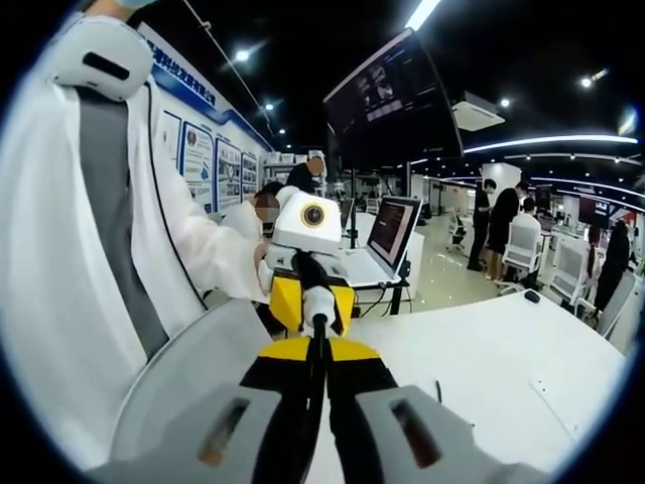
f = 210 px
Quick one: depth of pixel [468, 177]? In cm, please.
457cm.

please estimate depth for pixel [398, 81]
In cm, please.
42cm.

Estimate the distance from the camera to pixel [209, 93]. In cm, please.
177cm.

Would pixel [295, 318] be farther from the viewpoint than pixel [246, 127]?
No.

is the camera less than 400cm away from pixel [215, 187]
Yes.

Next, the distance between pixel [398, 81] and pixel [468, 177]. In cm, please.
573cm.

